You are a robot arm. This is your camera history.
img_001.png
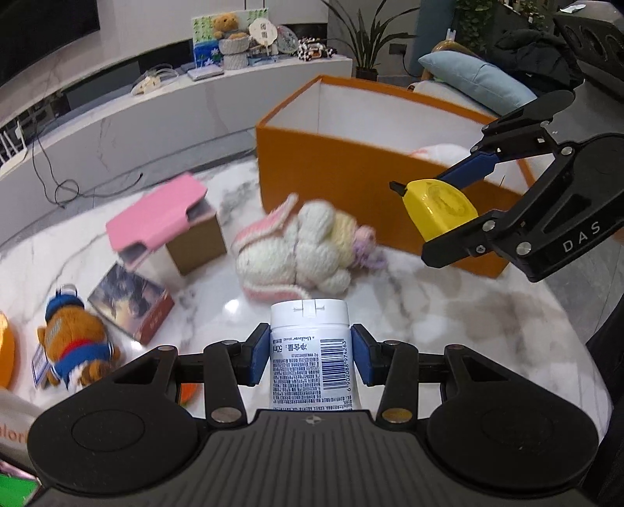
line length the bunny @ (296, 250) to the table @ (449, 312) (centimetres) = 16.2
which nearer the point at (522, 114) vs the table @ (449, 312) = point at (522, 114)
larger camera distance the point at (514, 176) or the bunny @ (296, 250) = point at (514, 176)
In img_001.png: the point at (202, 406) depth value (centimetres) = 20.1
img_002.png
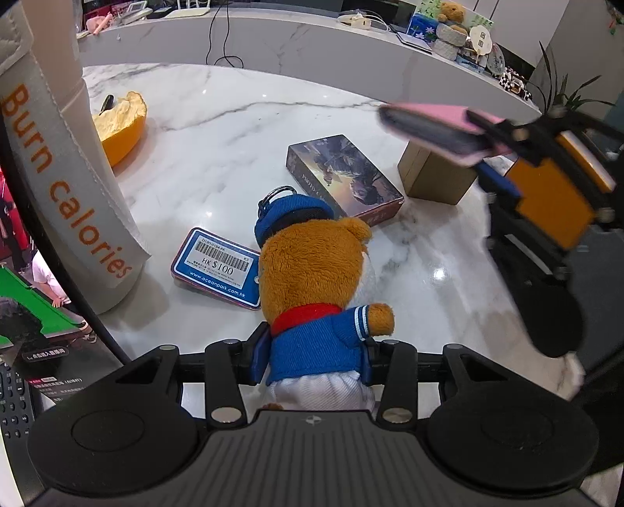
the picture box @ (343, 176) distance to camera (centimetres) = 21.7
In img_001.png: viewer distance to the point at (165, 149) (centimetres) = 114.7
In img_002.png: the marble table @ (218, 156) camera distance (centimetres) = 24.2
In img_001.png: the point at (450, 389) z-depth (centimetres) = 7.5
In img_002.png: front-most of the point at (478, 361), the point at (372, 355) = point at (478, 361)
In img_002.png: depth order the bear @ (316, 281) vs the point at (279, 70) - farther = point at (279, 70)
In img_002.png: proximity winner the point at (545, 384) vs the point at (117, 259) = point at (117, 259)
